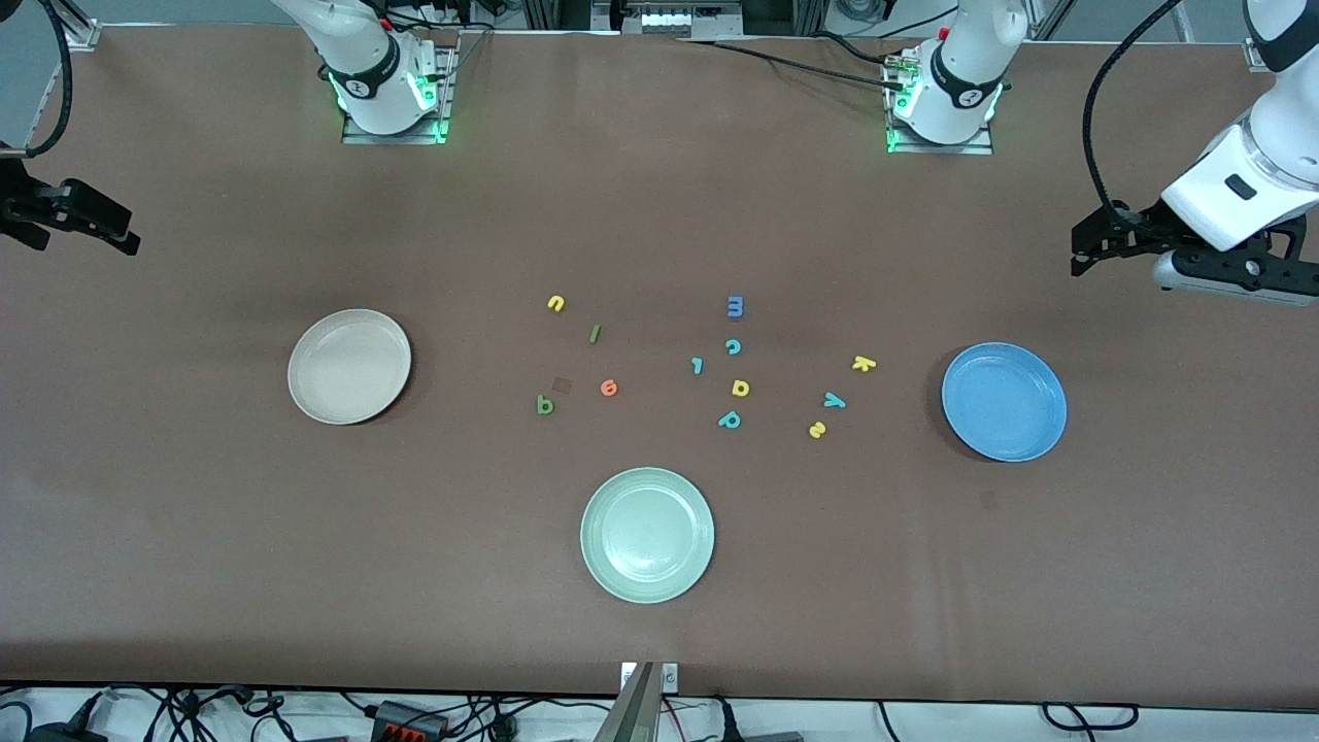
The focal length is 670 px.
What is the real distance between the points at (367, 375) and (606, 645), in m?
0.579
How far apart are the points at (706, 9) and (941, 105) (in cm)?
131.2
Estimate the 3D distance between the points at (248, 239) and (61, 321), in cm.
32.8
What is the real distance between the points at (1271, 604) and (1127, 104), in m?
0.906
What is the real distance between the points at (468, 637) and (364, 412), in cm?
39.2
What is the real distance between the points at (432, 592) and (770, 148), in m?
0.960
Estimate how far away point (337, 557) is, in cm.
101.9
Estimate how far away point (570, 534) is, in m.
1.028
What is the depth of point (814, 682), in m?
0.964
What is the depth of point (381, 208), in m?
1.218
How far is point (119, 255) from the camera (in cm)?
119.0
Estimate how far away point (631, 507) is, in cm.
103.7
